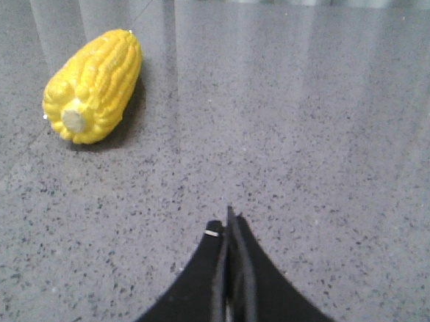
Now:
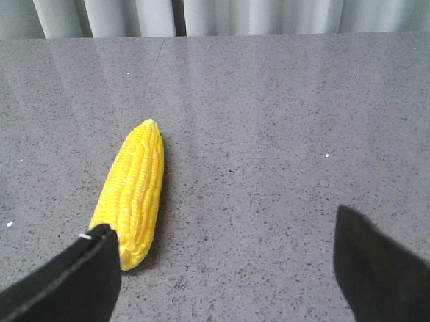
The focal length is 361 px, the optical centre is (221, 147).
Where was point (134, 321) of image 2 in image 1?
[91, 187]
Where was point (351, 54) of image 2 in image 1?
[342, 19]
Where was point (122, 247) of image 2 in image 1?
[83, 104]
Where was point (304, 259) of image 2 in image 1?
[293, 147]
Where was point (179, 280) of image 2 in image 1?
[149, 157]
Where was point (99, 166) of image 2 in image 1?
hidden
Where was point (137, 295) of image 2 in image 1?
[98, 167]
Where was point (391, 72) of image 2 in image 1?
[382, 31]
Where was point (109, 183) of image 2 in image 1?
[76, 55]
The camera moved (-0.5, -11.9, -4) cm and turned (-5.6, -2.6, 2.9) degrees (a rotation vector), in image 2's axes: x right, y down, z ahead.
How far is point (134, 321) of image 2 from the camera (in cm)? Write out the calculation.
In image 1: (91, 187)
Lens distortion: small
Corrected for the turn = (91, 187) rotated by (5.6, 2.6, -2.9) degrees = (111, 157)
Parallax in y = 157 - 321 = -164 px
Pixels from centre = 157 - 147 = 10 px
Depth = (focal length × move down - pixels from centre × move ahead) / parallax = (361 × (-11.9) - 10 × (-4)) / (-164) = (-4295.9 - (-40)) / (-164) = -4255.9 / (-164) = 26.0 cm
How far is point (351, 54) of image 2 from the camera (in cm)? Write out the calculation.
In image 1: (342, 19)
Lens distortion: small
Corrected for the turn = (342, 19) rotated by (5.6, 2.6, -2.9) degrees = (358, -32)
Parallax in y = -32 - 54 = -86 px
Pixels from centre = -32 - 147 = -179 px
Depth = (focal length × move down - pixels from centre × move ahead) / parallax = (361 × (-11.9) - (-179) × (-4)) / (-86) = (-4295.9 - 716) / (-86) = -5011.9 / (-86) = 58.3 cm
